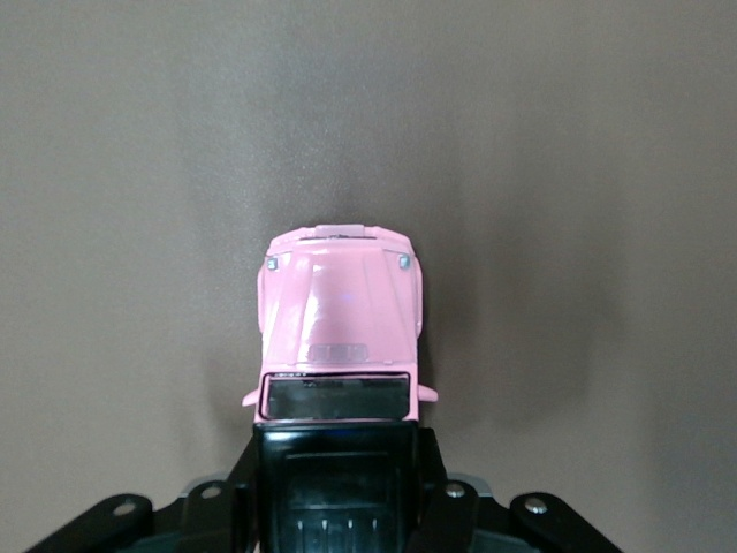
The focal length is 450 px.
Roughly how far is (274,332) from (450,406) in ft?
0.248

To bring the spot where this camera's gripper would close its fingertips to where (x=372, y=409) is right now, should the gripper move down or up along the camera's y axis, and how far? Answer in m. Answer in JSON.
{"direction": "up", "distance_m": 0.028}

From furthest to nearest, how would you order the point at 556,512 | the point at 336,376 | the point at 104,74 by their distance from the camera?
the point at 104,74, the point at 336,376, the point at 556,512

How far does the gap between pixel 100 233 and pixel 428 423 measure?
5.43 inches

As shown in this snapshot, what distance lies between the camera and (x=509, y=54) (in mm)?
152

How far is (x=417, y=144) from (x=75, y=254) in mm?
128

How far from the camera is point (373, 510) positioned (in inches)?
4.62

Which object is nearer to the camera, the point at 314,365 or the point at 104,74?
the point at 314,365

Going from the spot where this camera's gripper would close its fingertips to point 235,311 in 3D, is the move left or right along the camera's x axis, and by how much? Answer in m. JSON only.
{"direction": "left", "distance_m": 0.039}

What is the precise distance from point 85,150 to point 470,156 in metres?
0.135

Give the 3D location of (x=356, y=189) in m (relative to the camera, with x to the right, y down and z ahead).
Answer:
(-0.006, -0.032, 0.157)

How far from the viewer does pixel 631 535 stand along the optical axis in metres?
0.173

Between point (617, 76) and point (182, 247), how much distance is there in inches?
6.44

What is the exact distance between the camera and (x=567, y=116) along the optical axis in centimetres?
15.4

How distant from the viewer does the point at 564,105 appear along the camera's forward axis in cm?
15.4

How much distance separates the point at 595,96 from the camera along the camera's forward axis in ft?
0.503

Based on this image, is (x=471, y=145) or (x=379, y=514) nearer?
(x=379, y=514)

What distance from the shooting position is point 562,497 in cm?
17.1

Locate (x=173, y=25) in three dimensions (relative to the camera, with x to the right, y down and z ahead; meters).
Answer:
(-0.068, -0.087, 0.150)

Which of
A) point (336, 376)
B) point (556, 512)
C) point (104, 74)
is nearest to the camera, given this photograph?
point (556, 512)

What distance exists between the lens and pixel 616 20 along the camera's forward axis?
151mm

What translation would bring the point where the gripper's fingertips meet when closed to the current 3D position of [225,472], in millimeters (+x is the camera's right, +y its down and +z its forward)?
(-45, 9, 2)

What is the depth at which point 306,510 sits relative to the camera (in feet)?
0.384

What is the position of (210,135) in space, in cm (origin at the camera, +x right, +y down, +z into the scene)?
(-5.6, -5.1, 15.5)

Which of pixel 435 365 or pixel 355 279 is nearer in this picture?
pixel 355 279

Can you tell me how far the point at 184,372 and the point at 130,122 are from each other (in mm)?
91

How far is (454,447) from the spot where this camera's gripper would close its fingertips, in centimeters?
4.2
